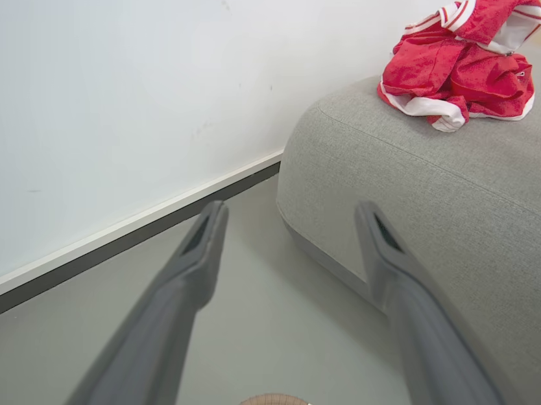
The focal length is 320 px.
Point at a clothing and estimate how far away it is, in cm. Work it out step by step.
Location: (458, 61)
Opposite edges: (451, 3), (472, 117)
Span in the image = √((472 − 451)² + (117 − 3)²) = 116 px
Physical span ≈ 15.1 cm
Depth = focal length × physical span ÷ span in the image = 320 × 15.1 ÷ 116 = 41.7 cm
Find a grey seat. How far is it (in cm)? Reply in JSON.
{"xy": [484, 210], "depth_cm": 35.2}
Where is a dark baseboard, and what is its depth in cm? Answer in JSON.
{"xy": [63, 269], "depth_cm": 55.2}
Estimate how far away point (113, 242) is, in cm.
60.3
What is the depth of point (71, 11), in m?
0.394
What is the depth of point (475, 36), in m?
0.392
